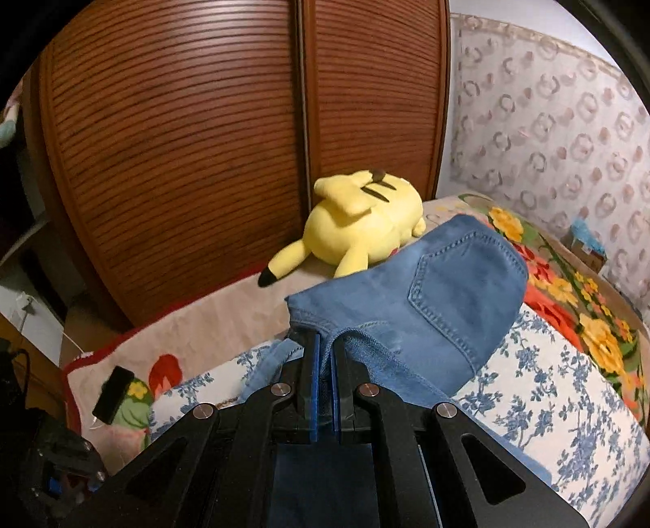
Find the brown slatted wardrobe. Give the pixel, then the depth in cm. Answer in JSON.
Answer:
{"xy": [183, 142], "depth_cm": 46.8}

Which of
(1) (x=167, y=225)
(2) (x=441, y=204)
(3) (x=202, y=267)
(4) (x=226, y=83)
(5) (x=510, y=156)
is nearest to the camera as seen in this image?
(4) (x=226, y=83)

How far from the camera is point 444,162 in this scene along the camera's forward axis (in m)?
1.810

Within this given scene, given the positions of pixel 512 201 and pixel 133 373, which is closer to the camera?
pixel 133 373

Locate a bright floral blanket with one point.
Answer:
(569, 293)

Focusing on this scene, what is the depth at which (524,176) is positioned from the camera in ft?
4.131

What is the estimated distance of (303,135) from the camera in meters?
0.644

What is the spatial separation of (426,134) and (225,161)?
835mm

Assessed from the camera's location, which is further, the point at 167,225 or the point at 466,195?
the point at 466,195

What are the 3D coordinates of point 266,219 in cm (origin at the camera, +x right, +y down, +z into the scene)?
(-17.1, -17.5, 74.1)

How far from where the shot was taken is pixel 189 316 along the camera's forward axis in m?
0.608

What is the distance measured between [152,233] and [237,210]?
0.818ft

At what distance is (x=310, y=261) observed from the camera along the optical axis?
72.7cm

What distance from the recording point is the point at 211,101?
0.446m

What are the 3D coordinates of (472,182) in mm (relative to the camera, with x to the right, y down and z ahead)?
(1186, -765, 1670)

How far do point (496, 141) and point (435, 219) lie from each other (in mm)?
1173

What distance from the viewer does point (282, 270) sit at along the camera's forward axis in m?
0.663

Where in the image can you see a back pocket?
[459,280]

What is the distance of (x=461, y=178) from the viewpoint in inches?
68.68

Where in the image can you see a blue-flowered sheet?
(549, 398)

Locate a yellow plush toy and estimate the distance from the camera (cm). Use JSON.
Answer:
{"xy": [362, 228], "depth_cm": 60.2}

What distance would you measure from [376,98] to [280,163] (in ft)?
1.316
